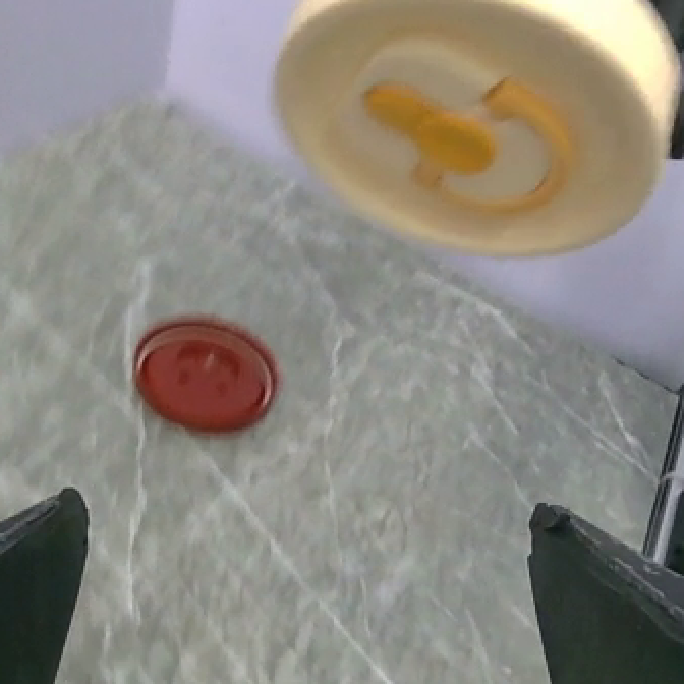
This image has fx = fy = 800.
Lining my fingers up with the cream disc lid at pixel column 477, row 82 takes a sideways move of 4 centimeters right.
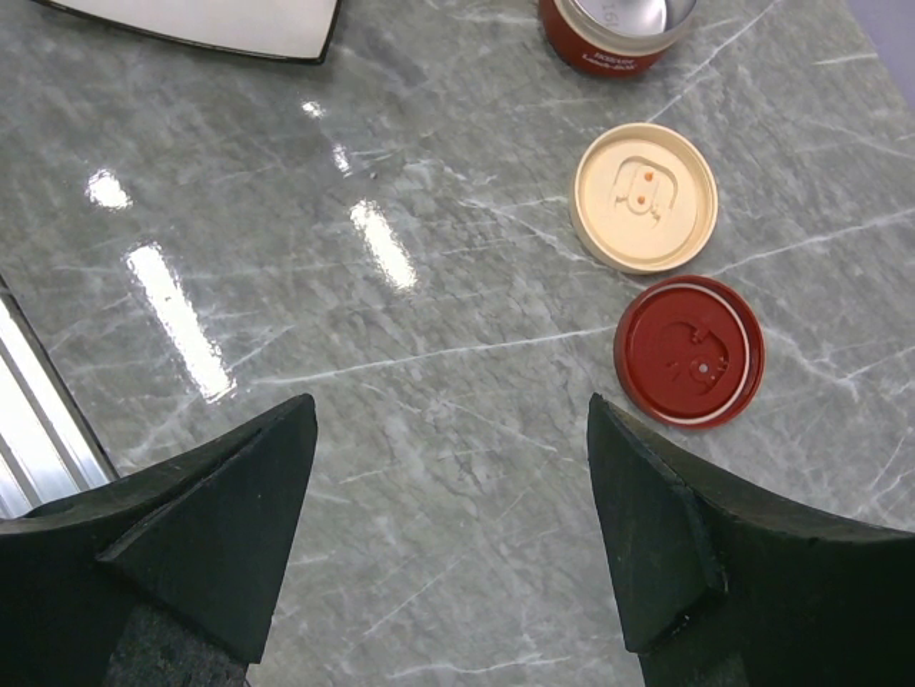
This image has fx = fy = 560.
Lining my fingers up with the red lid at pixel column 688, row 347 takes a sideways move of 18 centimeters right.
